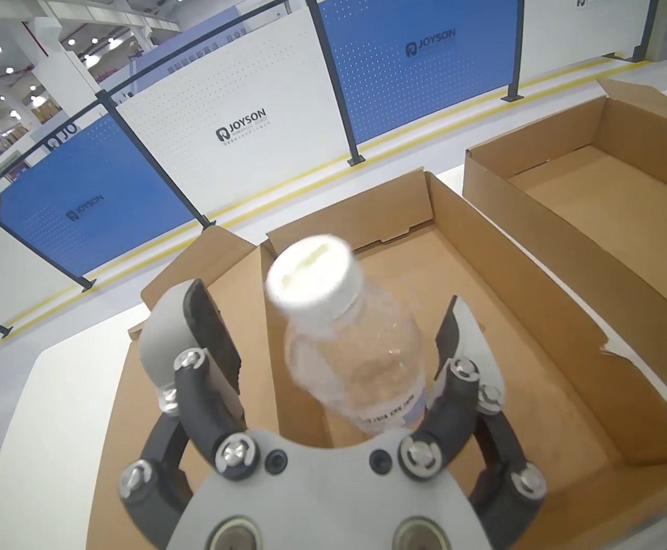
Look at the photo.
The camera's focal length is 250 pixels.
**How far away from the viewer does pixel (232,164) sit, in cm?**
Maybe 201.8 cm.

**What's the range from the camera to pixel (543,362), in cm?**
I'd say 19.6 cm.

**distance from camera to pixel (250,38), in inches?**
Depth: 58.9 in.

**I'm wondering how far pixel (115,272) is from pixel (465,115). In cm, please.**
I'd say 348.3 cm.

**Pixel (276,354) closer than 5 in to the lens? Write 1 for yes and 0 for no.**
0

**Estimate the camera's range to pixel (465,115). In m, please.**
The camera is 1.980 m from pixel (465,115).

